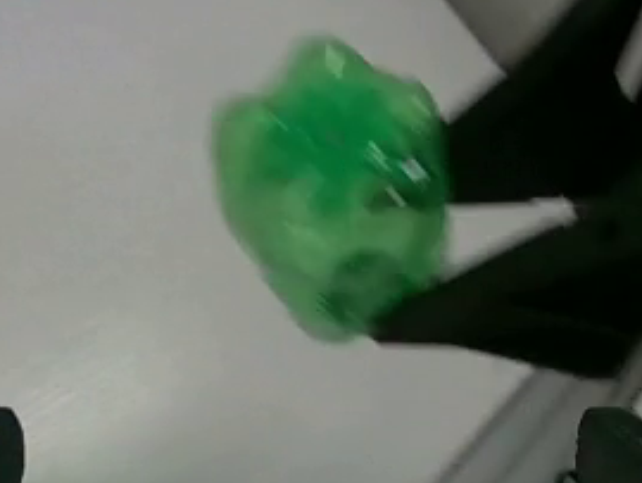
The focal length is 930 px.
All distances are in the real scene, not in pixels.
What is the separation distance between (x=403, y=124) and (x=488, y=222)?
17.63 inches

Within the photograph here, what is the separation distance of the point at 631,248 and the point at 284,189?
0.308 ft

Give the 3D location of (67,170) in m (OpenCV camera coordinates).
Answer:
(-0.145, -0.040, 0.539)

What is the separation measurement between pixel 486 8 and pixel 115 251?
0.441 metres

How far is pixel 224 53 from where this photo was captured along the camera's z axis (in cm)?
64.3

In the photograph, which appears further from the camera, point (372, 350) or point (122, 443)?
point (372, 350)

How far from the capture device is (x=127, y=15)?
24.16 inches

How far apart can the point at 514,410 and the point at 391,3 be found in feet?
1.114

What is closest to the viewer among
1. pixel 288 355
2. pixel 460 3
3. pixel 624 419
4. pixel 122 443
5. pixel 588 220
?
pixel 624 419

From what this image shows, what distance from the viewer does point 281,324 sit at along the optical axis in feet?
1.851

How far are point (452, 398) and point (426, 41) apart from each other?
30.5 centimetres

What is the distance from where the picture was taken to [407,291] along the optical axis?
10.89 inches

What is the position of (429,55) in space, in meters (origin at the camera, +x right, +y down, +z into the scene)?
(0.086, -0.147, 0.755)

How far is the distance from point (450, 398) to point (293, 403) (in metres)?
0.120

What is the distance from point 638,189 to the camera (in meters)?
0.250

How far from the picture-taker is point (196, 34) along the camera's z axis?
63.7cm

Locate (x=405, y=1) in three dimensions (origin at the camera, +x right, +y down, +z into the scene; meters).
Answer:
(0.068, -0.193, 0.770)

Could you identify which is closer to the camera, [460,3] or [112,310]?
[112,310]

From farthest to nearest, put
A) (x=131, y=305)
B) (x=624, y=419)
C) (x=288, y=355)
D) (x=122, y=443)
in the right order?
1. (x=288, y=355)
2. (x=131, y=305)
3. (x=122, y=443)
4. (x=624, y=419)

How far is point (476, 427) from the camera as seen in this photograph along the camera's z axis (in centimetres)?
60.8

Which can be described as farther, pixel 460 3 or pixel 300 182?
pixel 460 3

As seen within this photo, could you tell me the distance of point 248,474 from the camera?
50.7 cm

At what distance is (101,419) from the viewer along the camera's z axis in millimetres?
480
